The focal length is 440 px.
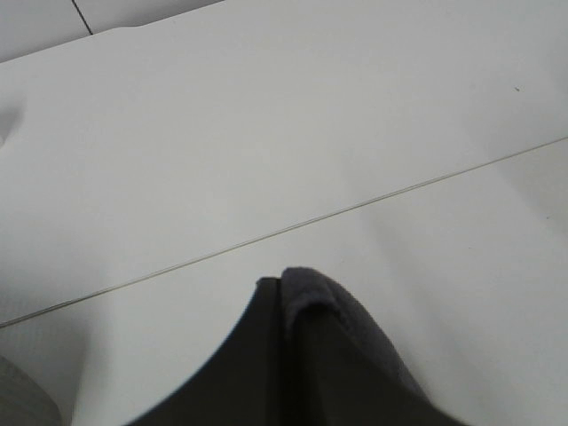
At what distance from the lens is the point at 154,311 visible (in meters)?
0.457

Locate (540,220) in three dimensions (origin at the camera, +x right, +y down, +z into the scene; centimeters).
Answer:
(25.9, 2.7, 44.4)

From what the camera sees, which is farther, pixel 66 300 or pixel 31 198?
pixel 31 198

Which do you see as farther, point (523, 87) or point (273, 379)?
point (523, 87)

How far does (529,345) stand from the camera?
37.1cm

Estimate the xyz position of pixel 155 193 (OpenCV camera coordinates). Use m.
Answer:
(-0.163, -0.001, 0.566)

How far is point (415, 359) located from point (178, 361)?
8.53 inches

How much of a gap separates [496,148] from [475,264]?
0.162 m

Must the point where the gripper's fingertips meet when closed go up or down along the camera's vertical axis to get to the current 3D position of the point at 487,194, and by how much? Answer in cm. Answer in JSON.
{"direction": "up", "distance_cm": 3.0}

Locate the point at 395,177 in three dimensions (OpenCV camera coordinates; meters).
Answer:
(0.132, -0.019, 0.513)

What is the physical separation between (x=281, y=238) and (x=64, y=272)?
0.837 feet

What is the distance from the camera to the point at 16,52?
2.883ft

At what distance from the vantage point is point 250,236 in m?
0.495

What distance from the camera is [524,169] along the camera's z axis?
487 millimetres

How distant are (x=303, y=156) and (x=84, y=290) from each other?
0.300 m

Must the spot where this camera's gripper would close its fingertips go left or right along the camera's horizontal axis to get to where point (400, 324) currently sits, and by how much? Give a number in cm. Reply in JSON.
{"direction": "right", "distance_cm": 10.8}

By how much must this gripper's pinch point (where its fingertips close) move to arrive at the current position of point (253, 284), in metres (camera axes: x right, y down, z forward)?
(-0.030, 0.063, 0.335)

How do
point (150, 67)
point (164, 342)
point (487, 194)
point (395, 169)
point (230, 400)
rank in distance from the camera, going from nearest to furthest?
point (230, 400) < point (164, 342) < point (487, 194) < point (395, 169) < point (150, 67)

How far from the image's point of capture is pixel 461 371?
36.8cm

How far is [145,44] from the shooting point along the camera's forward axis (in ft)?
2.684

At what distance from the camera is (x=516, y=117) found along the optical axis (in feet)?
1.764

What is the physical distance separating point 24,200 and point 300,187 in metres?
0.381

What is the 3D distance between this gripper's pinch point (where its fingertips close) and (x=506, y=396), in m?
0.317

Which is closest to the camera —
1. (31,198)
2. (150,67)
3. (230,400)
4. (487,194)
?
(230,400)

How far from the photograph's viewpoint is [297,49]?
719 millimetres

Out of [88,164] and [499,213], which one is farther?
[88,164]
